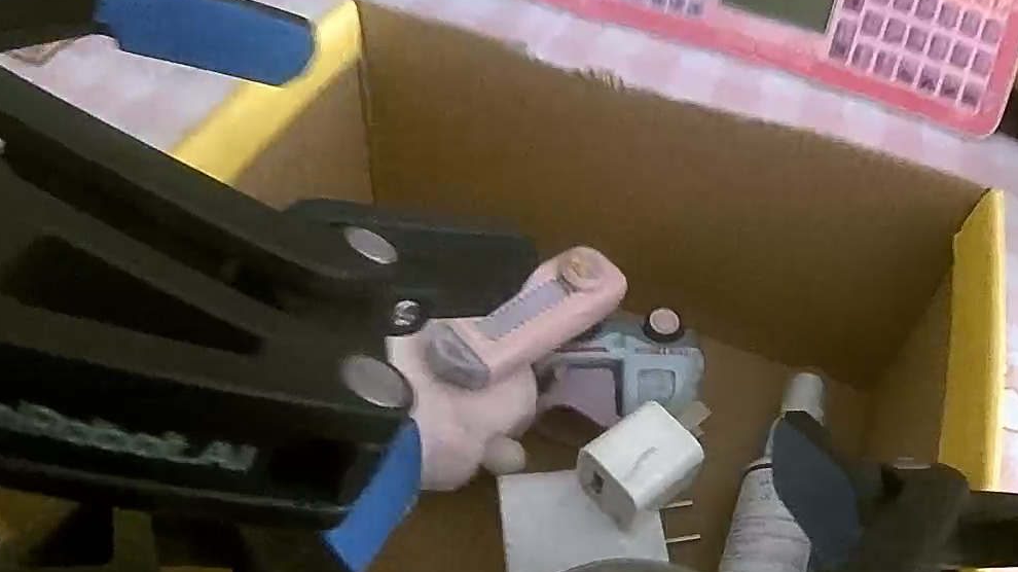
So how far away from us is the white charger block at x=638, y=465 in this picture? (in millimeters) Use a full sentence. The range from the camera to the white charger block at x=638, y=465 is 216 mm.
Width across the white charger block at x=638, y=465, please. (in millimeters) Use a full sentence. The white charger block at x=638, y=465 is roughly 36 mm across.
Using depth, how far is the pink plush toy at x=472, y=377 from the white charger block at x=638, y=465? (in millimeters) Use a full sentence. Measured point to point, the pink plush toy at x=472, y=377 and the white charger block at x=638, y=465 are 56 mm apart.
